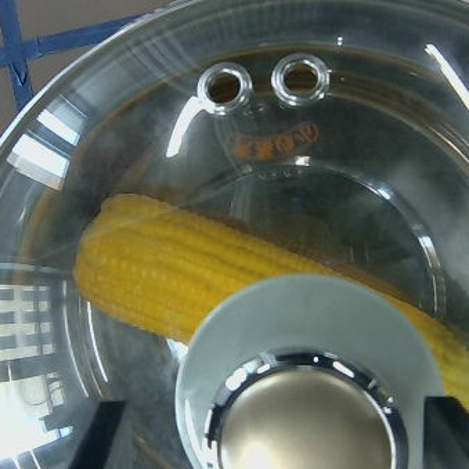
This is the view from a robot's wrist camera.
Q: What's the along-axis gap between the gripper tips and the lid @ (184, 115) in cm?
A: 8.7 centimetres.
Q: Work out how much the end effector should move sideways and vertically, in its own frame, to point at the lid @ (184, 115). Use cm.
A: Left: 2.8 centimetres, then up: 7.8 centimetres.
